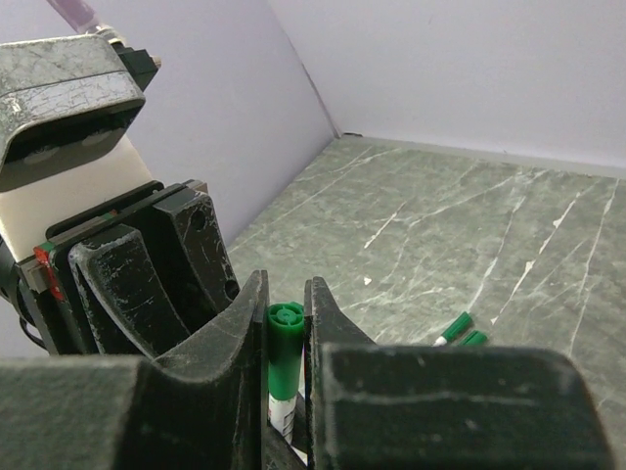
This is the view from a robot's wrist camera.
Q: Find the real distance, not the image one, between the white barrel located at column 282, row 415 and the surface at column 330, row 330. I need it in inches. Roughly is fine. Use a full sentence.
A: The distance of the white barrel located at column 282, row 415 from the surface at column 330, row 330 is about 3 in.
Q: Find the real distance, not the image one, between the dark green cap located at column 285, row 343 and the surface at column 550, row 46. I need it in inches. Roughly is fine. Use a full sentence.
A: The distance of the dark green cap located at column 285, row 343 from the surface at column 550, row 46 is about 21 in.
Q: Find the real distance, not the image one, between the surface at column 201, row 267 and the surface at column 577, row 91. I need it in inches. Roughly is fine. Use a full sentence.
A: The distance of the surface at column 201, row 267 from the surface at column 577, row 91 is about 21 in.
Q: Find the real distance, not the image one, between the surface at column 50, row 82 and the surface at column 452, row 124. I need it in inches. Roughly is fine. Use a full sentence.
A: The distance of the surface at column 50, row 82 from the surface at column 452, row 124 is about 27 in.
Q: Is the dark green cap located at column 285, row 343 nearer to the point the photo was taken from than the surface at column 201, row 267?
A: yes
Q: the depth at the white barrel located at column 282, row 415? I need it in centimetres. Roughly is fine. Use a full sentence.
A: From the viewpoint of this photo, the white barrel located at column 282, row 415 is 16 cm away.
